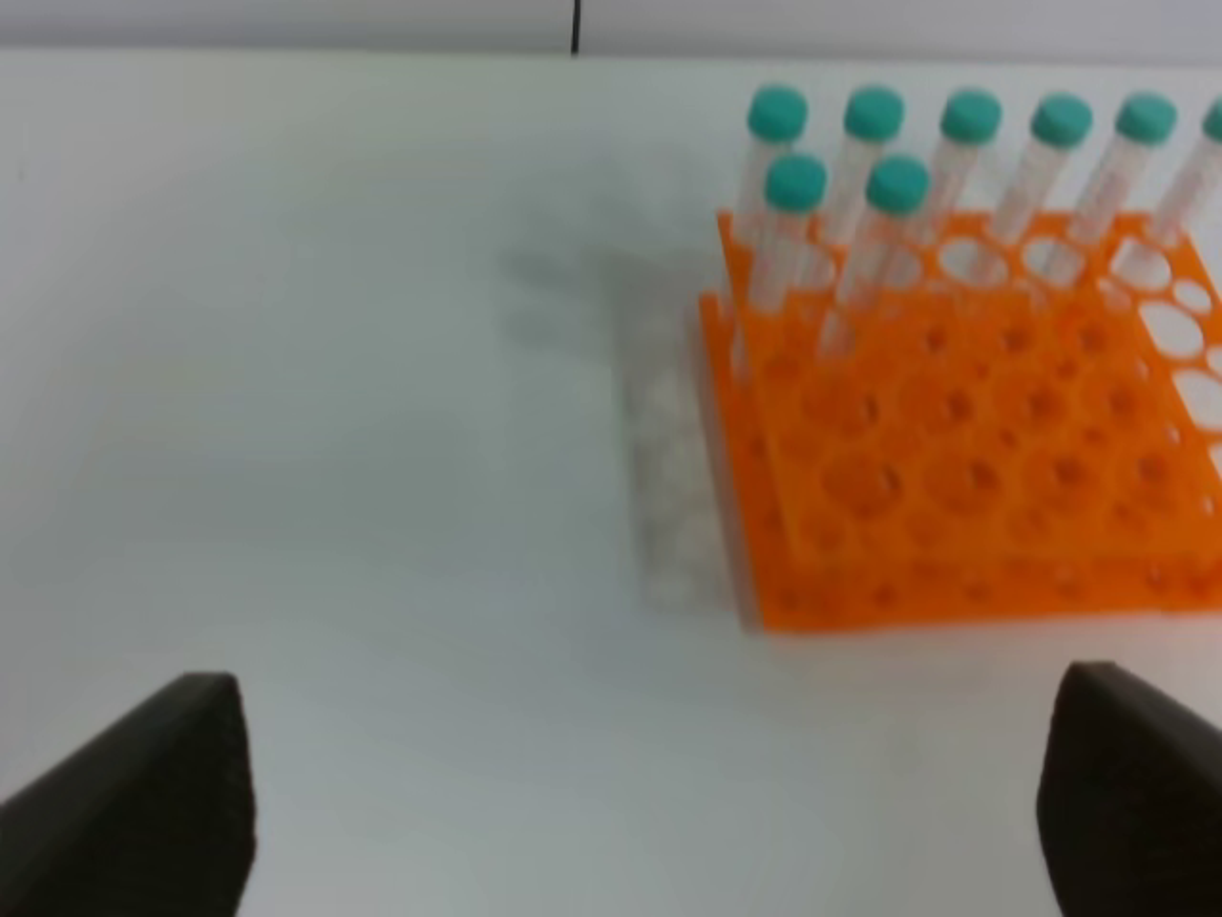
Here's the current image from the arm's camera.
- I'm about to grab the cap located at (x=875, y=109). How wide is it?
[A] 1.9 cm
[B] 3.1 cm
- [A]
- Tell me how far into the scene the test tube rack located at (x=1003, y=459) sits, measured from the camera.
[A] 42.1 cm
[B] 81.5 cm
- [A]
